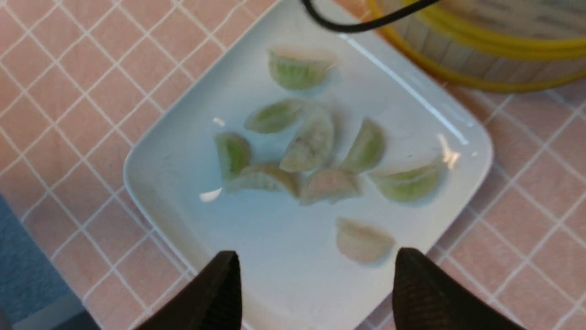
Give the position of the green dumpling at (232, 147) in the camera frame (x right, y down, z forward), in m. (-0.059, -0.022, 0.355)
